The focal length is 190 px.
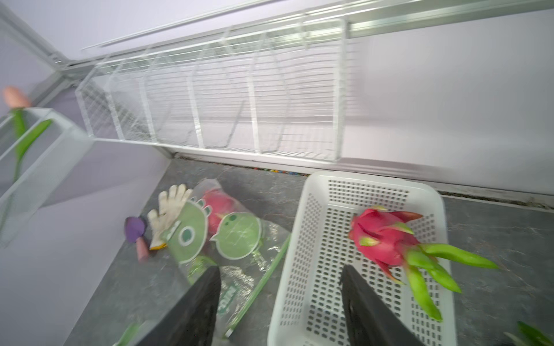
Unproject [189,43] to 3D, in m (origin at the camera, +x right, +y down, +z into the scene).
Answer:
(-0.156, -0.203, 0.339)

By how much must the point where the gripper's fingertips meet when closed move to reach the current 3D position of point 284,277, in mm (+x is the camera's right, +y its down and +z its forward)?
(10, 146, 280)

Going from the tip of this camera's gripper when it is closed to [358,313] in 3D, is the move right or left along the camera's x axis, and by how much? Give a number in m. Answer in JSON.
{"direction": "right", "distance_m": 0.031}

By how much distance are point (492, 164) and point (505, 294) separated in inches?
8.82

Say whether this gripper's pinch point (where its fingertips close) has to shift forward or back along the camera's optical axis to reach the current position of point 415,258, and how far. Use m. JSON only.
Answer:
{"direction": "forward", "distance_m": 0.223}

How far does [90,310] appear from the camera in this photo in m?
0.582

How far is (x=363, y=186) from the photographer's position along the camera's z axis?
424 mm

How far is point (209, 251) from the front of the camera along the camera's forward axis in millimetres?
468

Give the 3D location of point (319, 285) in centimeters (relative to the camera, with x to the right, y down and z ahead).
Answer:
(9.3, 24.6, 43.5)

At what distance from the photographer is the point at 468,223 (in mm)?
415

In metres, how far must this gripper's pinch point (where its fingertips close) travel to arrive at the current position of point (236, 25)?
0.343

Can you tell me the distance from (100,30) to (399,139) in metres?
0.658

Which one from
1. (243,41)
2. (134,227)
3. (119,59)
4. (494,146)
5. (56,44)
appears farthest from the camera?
(134,227)

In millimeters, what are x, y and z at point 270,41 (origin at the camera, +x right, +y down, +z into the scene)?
(-12, -172, 283)

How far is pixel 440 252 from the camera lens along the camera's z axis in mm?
311

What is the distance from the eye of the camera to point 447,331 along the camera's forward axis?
0.299 meters

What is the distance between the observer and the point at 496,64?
0.821 feet

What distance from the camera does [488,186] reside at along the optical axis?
44.5 cm

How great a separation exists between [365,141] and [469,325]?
1.186 feet

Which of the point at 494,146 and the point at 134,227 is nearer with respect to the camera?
the point at 494,146

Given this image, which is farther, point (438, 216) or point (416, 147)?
point (416, 147)

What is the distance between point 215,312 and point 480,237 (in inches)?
21.48

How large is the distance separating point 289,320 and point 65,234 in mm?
693

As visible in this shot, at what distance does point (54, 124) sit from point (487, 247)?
3.258 ft

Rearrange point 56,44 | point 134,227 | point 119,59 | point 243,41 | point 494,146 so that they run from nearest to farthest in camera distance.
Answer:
point 243,41 → point 494,146 → point 119,59 → point 56,44 → point 134,227

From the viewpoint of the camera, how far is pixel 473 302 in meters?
0.357
